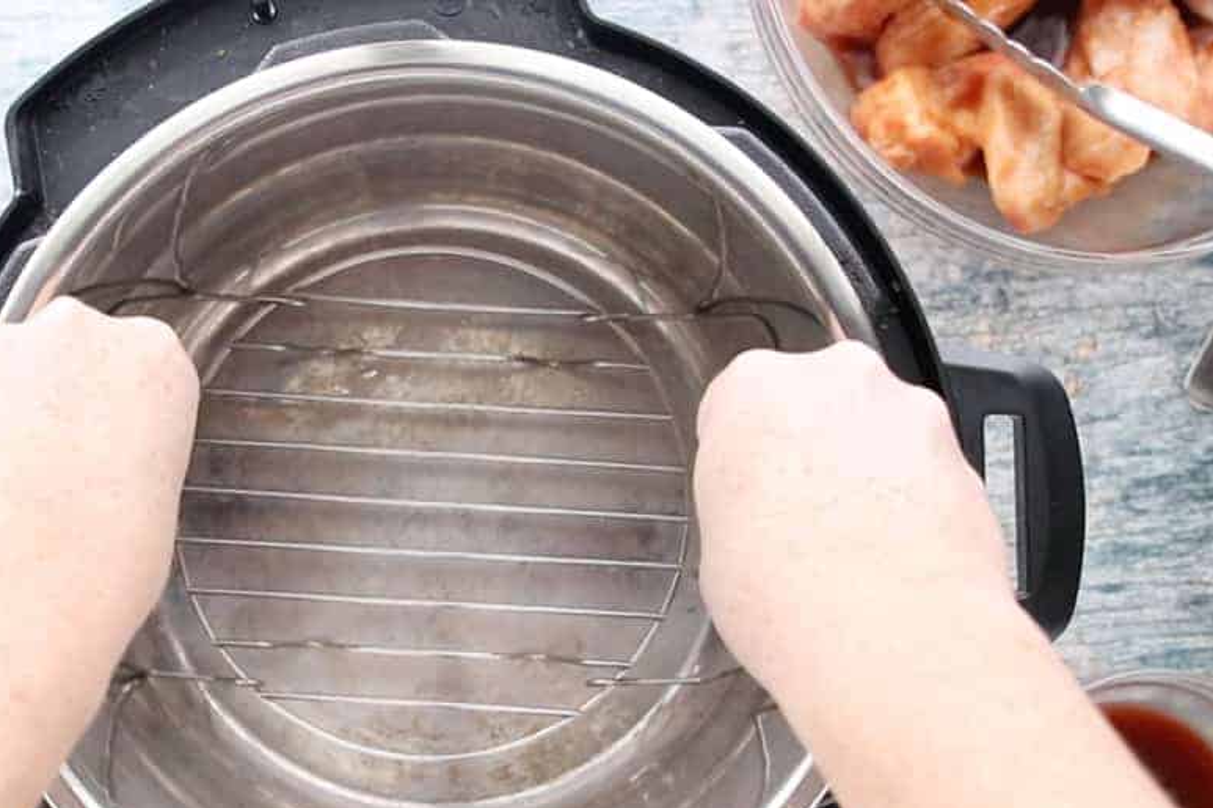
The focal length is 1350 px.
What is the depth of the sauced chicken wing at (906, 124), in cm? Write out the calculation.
Opposite edges: (851, 121), (975, 121)
Physical size ≈ 4.8 cm
Apparent size = 975 - 851 = 124 px
Depth = focal length × physical size / apparent size = 1350 × 4.8 / 124 = 52.3 cm
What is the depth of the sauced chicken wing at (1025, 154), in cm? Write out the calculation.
Opposite edges: (996, 53), (1039, 232)
Physical size ≈ 7.1 cm
Apparent size = √((1039 - 996)² + (232 - 53)²) = 184 px
Depth = focal length × physical size / apparent size = 1350 × 7.1 / 184 = 52.1 cm
